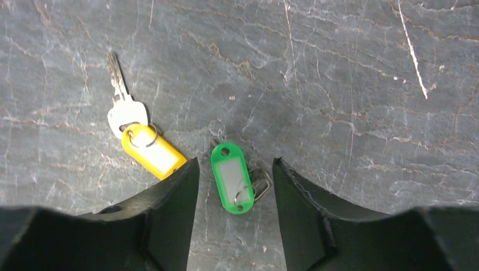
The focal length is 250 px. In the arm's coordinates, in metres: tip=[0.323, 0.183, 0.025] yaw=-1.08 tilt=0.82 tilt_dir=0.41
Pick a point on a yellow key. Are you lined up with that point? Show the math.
Yellow key: at (145, 146)
Spot straight below the gripper: (234, 160)
Error right in the picture ≈ -0.056 m
Error up in the picture ≈ 0.010 m
Picture right, in the arm's axes = (cos(yaw), sin(yaw)) = (cos(-1.08), sin(-1.08)) = (0.471, -0.882)
Picture up, in the arm's axes = (-sin(yaw), cos(yaw)) = (0.882, 0.471)
Move = error right × picture right + error up × picture up = -0.056 × (0.471, -0.882) + 0.010 × (0.882, 0.471) = (-0.018, 0.054) m
Target = tip + move = (0.323, 0.183) + (-0.018, 0.054) = (0.305, 0.237) m
Distance to move = √((-0.018)² + 0.054²) = 0.057 m
Lined up (within 0.02 m)? 0.057 ≥ 0.02, so no
